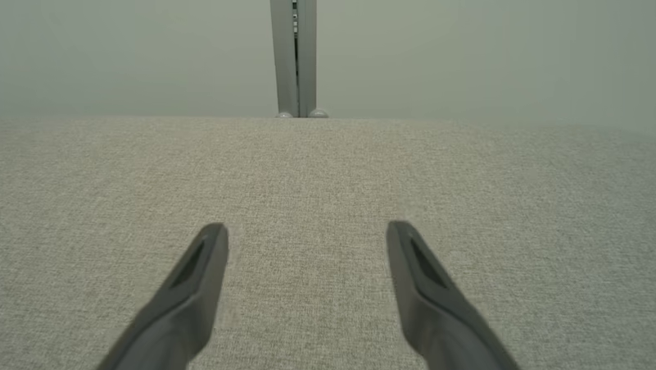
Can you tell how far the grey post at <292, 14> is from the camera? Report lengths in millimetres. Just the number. 602
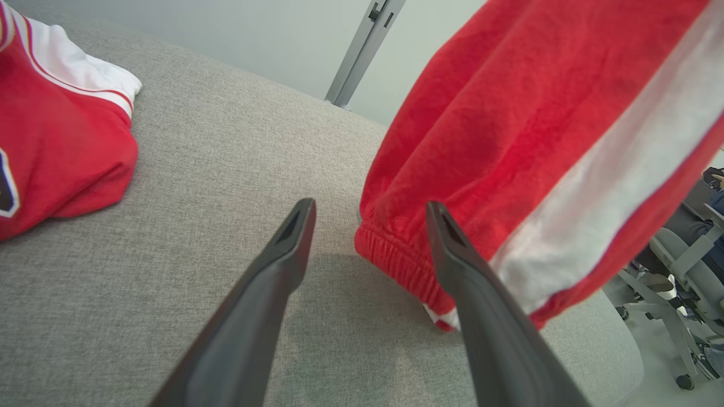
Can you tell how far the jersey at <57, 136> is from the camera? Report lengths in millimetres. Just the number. 142
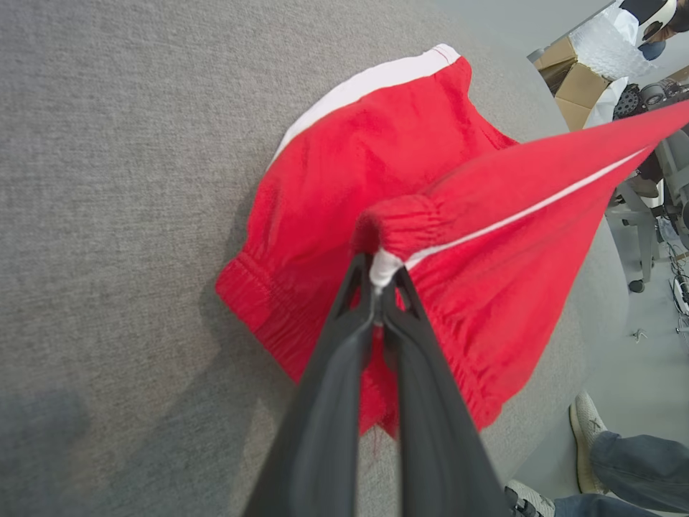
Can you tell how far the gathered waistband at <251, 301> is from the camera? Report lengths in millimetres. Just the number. 143
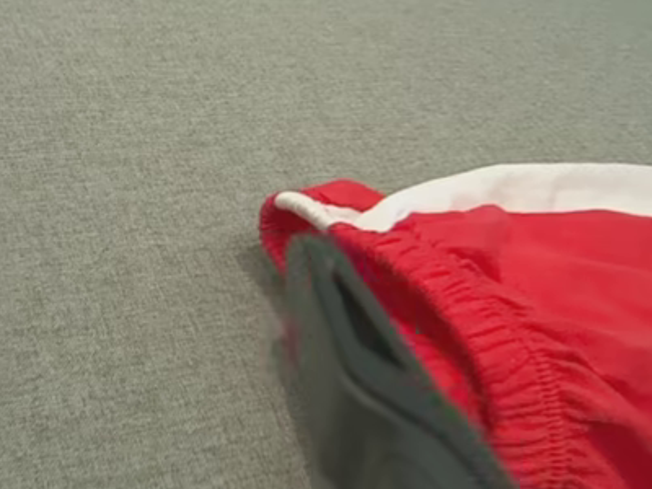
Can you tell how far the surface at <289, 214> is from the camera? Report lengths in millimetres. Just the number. 255
